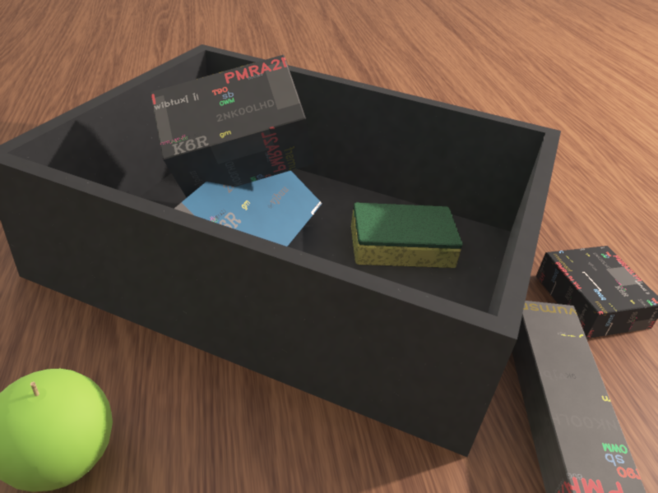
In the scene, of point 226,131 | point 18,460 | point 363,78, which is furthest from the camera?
point 363,78

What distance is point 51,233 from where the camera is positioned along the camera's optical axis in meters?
0.441

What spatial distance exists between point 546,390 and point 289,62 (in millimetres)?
721

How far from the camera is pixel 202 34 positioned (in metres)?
1.022

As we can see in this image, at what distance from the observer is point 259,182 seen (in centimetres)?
52.6

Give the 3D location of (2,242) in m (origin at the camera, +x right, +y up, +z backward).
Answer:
(-0.305, 0.003, -0.529)

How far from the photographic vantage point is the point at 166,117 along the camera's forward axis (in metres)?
0.463

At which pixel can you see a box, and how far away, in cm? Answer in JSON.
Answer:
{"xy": [599, 290], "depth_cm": 49.7}

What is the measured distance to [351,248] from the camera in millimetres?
561

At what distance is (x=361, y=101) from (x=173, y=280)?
292 millimetres

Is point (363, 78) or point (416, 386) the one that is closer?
point (416, 386)

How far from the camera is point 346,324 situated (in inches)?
14.41

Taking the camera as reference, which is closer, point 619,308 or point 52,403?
point 52,403

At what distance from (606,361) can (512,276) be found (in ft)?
0.583

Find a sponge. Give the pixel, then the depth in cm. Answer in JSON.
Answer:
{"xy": [405, 236], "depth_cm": 53.3}

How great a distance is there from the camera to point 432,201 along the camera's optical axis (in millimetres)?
625

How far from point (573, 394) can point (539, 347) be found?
45 millimetres

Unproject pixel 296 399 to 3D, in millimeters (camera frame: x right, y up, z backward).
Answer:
(-24, -113, -418)

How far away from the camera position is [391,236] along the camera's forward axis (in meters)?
0.532
